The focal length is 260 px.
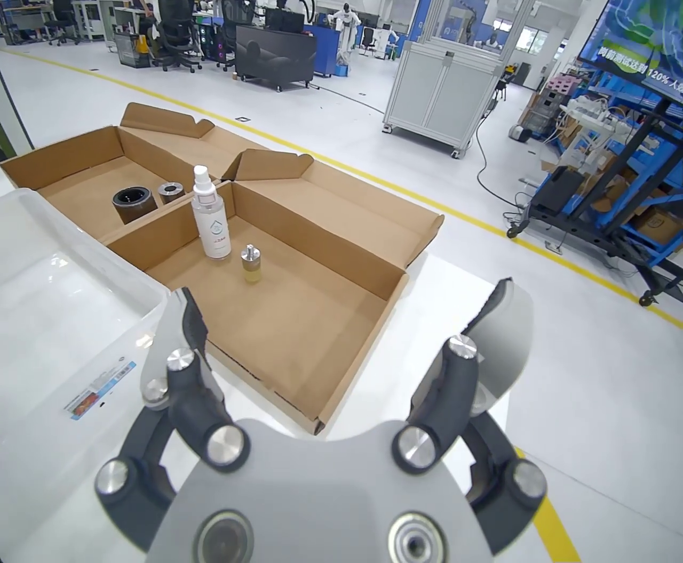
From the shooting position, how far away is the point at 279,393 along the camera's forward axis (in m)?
0.28

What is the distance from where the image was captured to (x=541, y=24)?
4.55 metres

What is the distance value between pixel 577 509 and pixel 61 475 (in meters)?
1.35

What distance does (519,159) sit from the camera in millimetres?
3078

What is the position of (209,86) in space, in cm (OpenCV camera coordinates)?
(-155.6, -238.6, 316.7)

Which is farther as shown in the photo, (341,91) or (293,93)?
(341,91)

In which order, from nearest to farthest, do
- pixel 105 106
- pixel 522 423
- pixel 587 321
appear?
pixel 522 423 < pixel 587 321 < pixel 105 106

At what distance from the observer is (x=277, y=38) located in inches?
124.25

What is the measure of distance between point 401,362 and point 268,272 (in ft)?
0.77

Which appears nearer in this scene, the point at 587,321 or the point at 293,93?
the point at 587,321

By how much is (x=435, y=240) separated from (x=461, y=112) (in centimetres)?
191.6

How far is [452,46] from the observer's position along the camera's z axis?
233.5 centimetres

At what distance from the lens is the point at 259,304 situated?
0.36 metres

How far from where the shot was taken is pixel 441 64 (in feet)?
7.97

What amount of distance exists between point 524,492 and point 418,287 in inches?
15.23

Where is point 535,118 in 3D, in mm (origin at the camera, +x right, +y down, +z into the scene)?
(3175, -2367, 3659)

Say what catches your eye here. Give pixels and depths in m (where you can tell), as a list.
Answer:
- white spray bottle (210, 218): 0.341 m
- small silver cylinder (171, 192): 0.410 m
- larger dark cylinder (130, 203): 0.350 m
- clear plastic bin (63, 299)

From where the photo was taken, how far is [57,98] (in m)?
2.27
